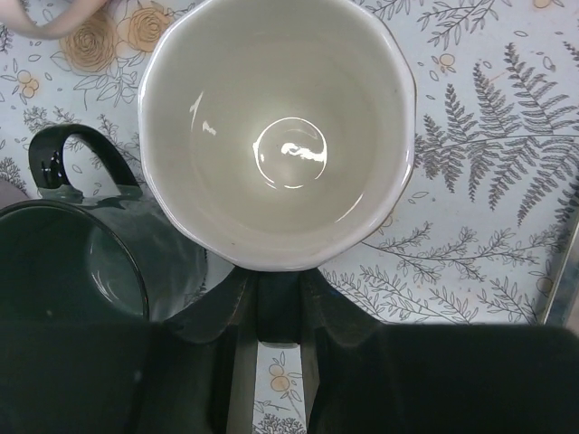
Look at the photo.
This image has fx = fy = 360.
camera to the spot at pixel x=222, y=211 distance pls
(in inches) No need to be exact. Maybe 5 in.
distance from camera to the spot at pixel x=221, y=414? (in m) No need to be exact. The spot at pixel x=221, y=414 sits about 0.06 m away.
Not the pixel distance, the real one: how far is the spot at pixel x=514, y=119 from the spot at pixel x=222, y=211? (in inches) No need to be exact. roughly 7 in
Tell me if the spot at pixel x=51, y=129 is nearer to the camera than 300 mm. yes
